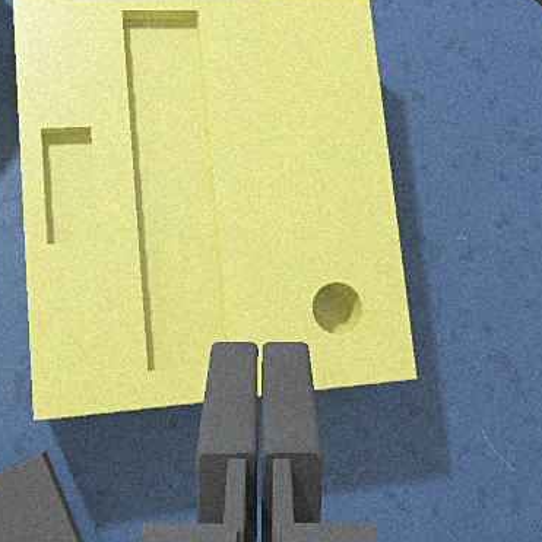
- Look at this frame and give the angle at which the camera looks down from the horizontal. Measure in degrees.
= 76
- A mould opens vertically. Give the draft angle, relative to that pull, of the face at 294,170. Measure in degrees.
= 90
